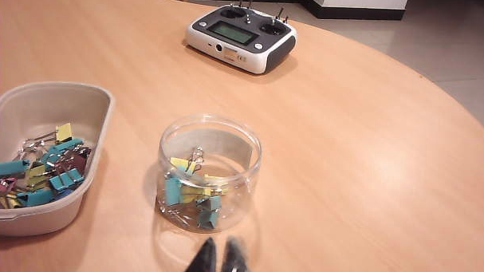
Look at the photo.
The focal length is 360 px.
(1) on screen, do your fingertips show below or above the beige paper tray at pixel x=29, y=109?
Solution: below
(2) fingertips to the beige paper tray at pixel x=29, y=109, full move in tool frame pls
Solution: left: 24 cm, down: 13 cm, forward: 28 cm
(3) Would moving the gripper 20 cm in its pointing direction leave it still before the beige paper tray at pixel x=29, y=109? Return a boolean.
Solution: true
